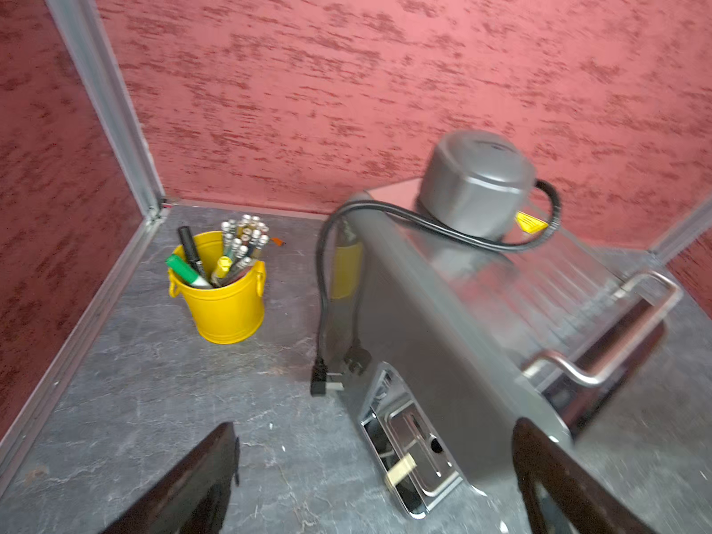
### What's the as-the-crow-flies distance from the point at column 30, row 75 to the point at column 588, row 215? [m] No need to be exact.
0.97 m

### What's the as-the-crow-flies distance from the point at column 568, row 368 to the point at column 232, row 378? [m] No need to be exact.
0.38 m

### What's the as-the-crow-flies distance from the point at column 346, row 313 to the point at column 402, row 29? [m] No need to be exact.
0.39 m

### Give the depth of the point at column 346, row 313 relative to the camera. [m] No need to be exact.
0.28 m

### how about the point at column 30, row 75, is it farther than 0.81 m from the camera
no

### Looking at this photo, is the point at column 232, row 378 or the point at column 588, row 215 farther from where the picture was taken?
the point at column 588, row 215

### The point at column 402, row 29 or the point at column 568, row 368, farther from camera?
the point at column 402, row 29

